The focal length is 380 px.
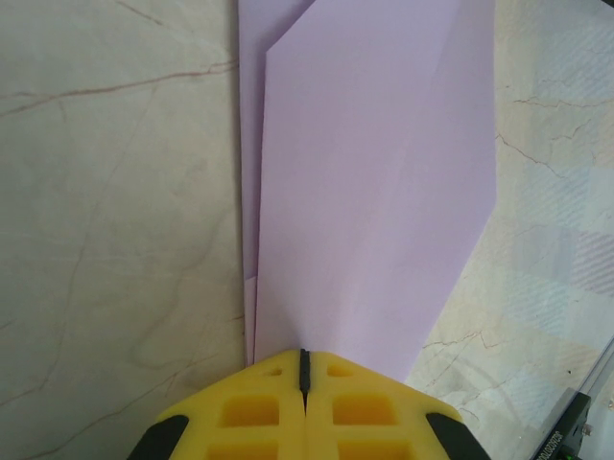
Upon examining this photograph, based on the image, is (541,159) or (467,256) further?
(541,159)

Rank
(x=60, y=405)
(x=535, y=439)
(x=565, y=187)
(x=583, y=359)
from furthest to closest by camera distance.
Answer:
(x=583, y=359) → (x=535, y=439) → (x=565, y=187) → (x=60, y=405)

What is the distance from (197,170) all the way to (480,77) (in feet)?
0.34

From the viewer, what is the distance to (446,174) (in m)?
0.12

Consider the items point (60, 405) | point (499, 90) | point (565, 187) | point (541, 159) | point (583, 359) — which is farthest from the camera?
point (583, 359)

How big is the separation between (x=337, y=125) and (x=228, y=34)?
0.03 metres

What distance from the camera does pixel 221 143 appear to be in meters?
0.07

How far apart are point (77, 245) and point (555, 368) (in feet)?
1.11

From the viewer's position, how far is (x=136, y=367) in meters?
0.07

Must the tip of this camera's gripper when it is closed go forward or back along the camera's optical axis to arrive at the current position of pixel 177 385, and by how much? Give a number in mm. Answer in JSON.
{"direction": "back", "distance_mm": 19}

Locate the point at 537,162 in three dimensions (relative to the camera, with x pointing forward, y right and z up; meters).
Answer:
(0.173, 0.109, 0.032)

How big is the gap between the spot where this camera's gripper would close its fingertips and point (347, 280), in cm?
2.6

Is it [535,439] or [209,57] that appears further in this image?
[535,439]

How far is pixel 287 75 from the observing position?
74 millimetres

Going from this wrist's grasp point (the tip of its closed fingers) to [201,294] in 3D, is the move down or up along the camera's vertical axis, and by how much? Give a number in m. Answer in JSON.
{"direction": "up", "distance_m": 0.023}

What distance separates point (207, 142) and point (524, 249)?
175 mm

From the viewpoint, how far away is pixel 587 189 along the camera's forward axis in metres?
0.24

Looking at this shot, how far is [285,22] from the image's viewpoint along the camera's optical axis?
0.07 m

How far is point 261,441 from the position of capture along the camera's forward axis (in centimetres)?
5.8

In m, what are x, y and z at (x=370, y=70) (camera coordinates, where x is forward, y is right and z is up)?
(0.088, 0.016, 0.038)

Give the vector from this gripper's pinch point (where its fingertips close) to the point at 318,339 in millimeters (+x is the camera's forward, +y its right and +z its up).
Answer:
(3, 3, 7)

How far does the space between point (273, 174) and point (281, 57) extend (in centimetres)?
2.2

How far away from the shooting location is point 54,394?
0.194ft

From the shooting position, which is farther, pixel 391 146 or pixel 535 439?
pixel 535 439

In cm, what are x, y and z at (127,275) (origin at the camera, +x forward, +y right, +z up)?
(6.3, -2.9, -0.7)

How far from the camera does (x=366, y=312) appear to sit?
10.8 centimetres
